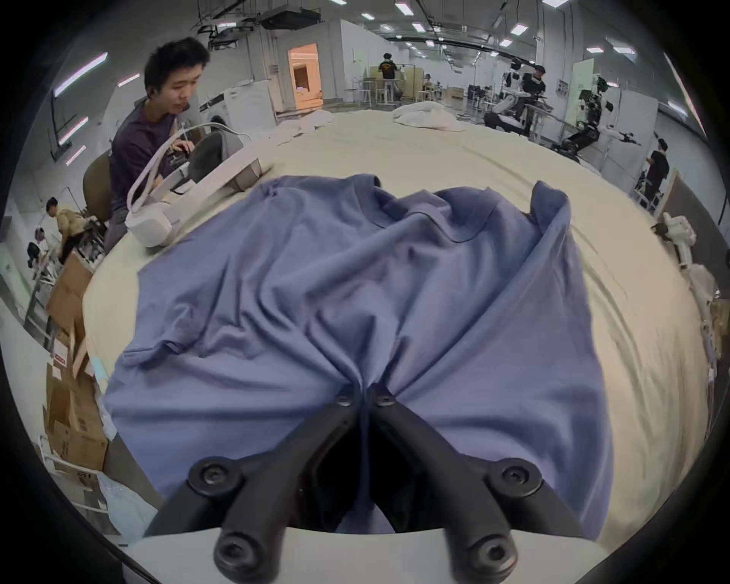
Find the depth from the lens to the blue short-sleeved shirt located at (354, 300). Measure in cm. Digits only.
13.5
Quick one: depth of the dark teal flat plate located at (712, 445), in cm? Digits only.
not in view
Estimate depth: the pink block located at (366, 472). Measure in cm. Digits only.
pink block not visible
